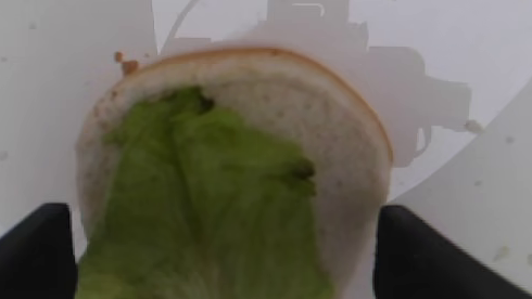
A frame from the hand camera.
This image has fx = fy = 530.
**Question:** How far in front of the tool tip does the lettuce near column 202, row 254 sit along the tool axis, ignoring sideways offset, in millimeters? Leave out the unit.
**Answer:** 16

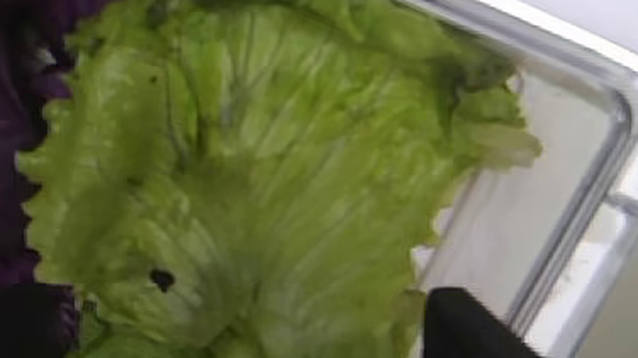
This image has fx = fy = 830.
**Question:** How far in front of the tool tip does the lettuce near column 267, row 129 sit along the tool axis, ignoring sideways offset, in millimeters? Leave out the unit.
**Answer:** 59

